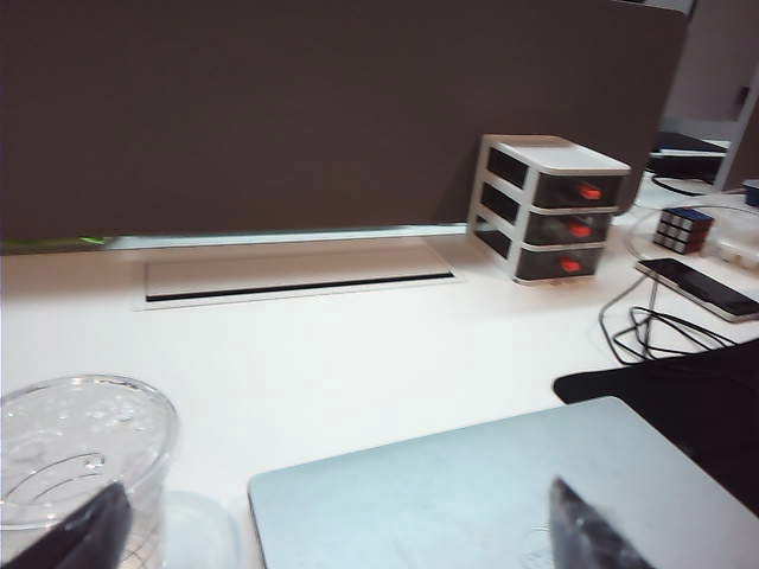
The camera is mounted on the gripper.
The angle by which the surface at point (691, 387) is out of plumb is 89 deg.
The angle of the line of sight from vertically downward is 63 deg.
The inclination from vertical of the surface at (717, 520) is 90 deg.
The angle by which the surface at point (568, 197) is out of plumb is 3 deg.
